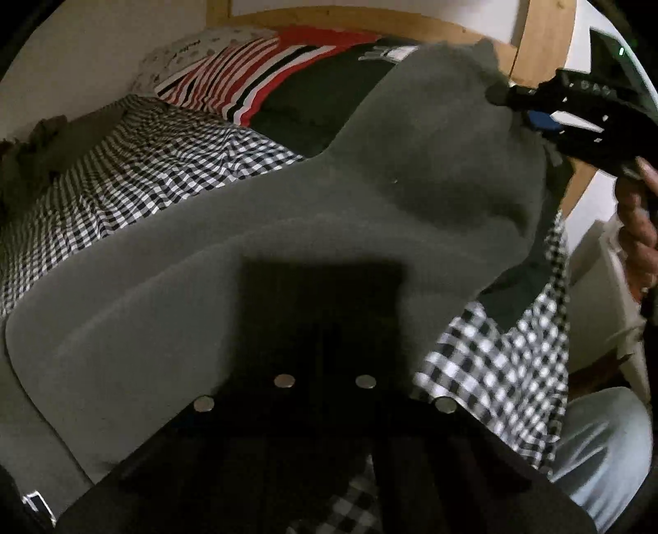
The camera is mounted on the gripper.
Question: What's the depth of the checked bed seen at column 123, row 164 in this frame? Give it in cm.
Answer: It's 27.4 centimeters away.

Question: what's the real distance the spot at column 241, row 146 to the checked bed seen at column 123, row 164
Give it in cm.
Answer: Approximately 20.4 centimeters.

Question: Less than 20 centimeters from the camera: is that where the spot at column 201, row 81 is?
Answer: No

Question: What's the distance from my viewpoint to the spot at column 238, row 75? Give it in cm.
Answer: 32.3 centimeters, roughly.

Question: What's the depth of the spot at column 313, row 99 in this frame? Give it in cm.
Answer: 27.8 centimeters.

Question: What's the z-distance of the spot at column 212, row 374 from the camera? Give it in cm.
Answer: It's roughly 11.1 centimeters from the lens.

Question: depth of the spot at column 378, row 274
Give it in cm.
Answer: About 15.1 centimeters from the camera.

